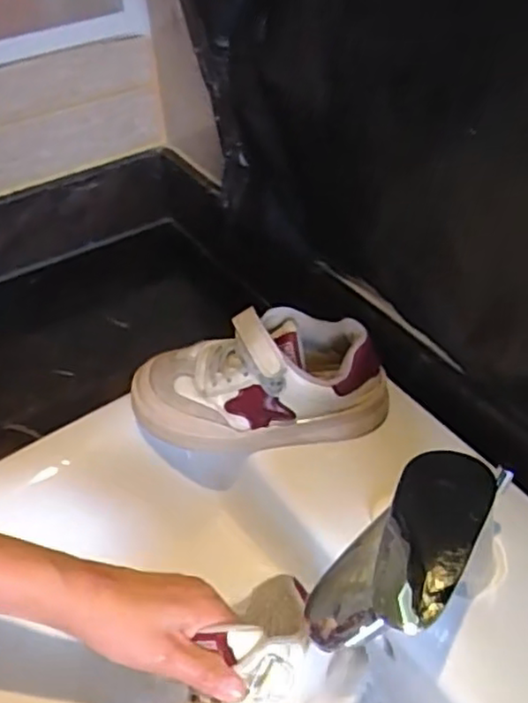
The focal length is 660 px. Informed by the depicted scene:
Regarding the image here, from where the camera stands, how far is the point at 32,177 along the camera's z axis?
0.82 m

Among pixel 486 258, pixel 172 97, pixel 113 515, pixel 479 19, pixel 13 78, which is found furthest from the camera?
pixel 172 97

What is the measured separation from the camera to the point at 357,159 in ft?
1.57

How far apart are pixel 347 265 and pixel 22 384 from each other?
0.38 metres

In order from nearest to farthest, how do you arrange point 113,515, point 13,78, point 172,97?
1. point 113,515
2. point 13,78
3. point 172,97

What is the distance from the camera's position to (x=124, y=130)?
0.83m

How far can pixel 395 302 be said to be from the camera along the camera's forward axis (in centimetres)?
54.9

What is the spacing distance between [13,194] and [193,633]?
0.64m

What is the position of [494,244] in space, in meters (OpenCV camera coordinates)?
(0.146, -0.067, 0.421)

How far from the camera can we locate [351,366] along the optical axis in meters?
0.47

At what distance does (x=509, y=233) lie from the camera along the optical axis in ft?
1.32

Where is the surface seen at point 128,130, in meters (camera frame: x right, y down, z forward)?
(-0.167, -0.272, 0.830)

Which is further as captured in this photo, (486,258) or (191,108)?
(191,108)

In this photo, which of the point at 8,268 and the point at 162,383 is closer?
the point at 162,383

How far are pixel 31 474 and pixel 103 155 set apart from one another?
461 millimetres

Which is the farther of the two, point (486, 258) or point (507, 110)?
point (486, 258)

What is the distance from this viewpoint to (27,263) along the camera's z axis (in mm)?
853

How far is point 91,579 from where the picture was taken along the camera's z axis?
0.34 metres

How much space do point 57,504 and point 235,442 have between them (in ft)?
0.53

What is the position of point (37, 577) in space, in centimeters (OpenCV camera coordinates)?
(-11.5, 11.5, 33.0)

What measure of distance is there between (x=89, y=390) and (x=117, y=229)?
0.27 meters

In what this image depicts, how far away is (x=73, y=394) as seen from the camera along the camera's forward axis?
704mm

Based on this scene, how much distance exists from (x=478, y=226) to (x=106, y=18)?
51.5cm
